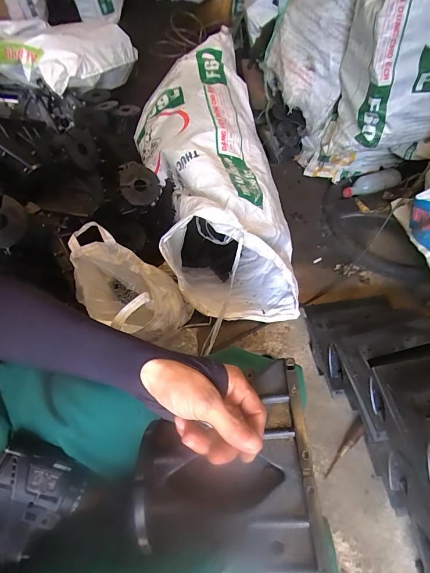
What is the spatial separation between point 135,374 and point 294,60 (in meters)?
1.527

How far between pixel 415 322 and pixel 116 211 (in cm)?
83.0

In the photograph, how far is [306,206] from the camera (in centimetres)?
119.1

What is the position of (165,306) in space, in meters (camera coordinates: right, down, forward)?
(-0.121, 0.049, 0.800)

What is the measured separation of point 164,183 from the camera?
104.5 centimetres

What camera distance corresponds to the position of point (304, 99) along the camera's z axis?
1256mm

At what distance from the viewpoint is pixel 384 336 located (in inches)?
28.08

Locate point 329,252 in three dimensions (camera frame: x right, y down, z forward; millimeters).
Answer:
(381, -113, 1077)

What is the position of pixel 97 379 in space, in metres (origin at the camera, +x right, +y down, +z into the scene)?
(-0.118, 0.094, 0.326)

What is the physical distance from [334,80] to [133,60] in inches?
41.14

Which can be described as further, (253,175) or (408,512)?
(253,175)

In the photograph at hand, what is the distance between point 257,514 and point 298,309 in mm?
701

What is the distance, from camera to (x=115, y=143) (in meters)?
1.261

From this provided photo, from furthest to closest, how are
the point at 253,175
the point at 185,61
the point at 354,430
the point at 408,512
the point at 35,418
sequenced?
the point at 185,61 → the point at 253,175 → the point at 354,430 → the point at 408,512 → the point at 35,418

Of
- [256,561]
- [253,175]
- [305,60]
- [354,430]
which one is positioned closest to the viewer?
[256,561]

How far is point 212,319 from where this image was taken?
2.883ft

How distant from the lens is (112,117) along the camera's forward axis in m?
1.311

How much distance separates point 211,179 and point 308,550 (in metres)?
0.745

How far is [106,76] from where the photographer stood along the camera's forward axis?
1.663 metres

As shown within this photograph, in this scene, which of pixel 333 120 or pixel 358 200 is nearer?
pixel 358 200

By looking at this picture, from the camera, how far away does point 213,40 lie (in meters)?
1.262

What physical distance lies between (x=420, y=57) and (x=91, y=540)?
131.0 cm
